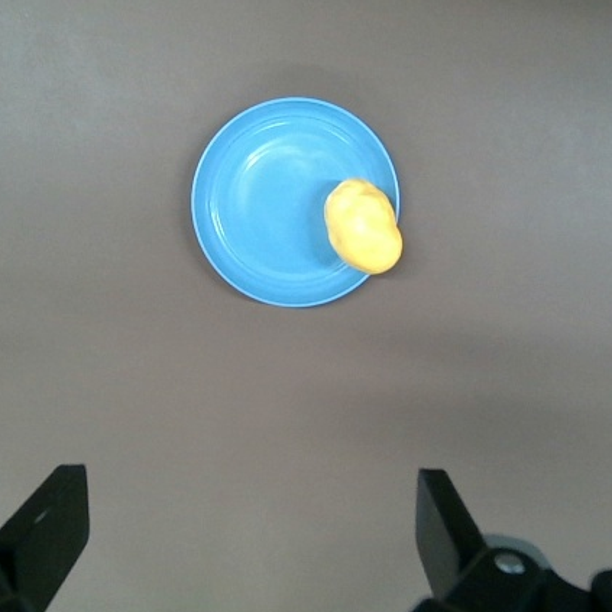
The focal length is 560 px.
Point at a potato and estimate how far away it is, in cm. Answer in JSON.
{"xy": [365, 227], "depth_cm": 50.3}
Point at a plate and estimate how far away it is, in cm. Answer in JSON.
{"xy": [269, 204], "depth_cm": 55.3}
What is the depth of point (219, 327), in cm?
57.5
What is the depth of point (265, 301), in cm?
55.2
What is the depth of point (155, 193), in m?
0.553
